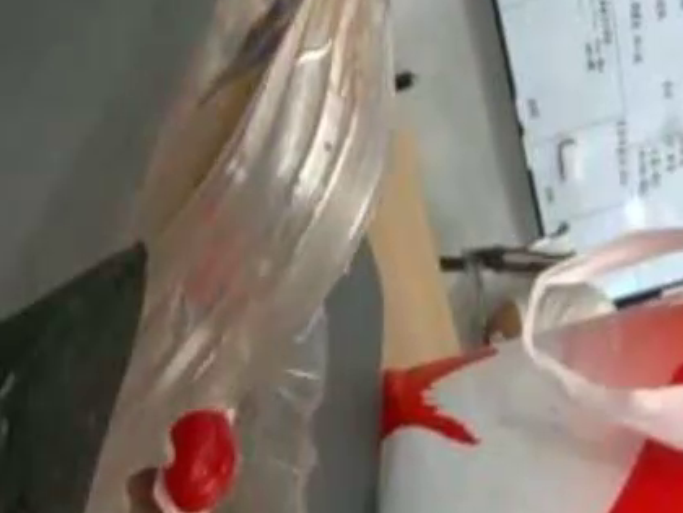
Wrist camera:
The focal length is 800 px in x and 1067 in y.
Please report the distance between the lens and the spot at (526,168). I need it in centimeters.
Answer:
348.6 cm
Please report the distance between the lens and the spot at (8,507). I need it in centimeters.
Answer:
8.8 cm
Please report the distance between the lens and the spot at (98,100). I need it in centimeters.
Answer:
25.4 cm
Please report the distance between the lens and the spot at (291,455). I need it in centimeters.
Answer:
27.9 cm
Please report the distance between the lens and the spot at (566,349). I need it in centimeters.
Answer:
41.7 cm
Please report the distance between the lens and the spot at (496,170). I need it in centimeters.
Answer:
365.0 cm
